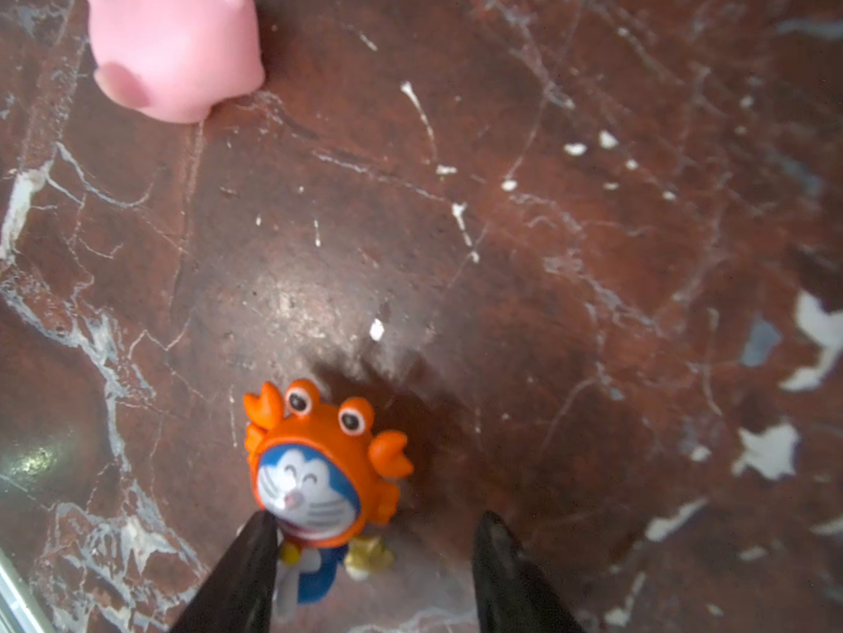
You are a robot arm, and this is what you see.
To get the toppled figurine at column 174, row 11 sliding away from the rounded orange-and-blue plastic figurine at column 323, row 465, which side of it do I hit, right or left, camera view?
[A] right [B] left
A
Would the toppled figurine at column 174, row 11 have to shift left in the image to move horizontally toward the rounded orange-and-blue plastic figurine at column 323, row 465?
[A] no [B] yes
A
